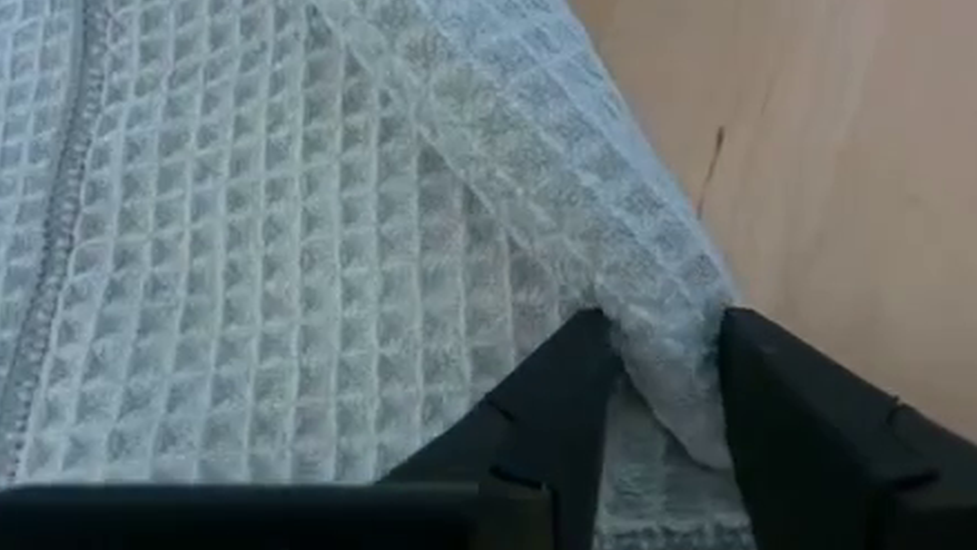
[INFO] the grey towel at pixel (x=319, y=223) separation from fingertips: 0.06 m
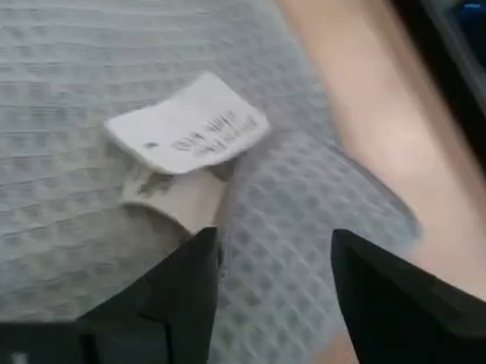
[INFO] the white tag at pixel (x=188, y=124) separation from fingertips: 0.06 m
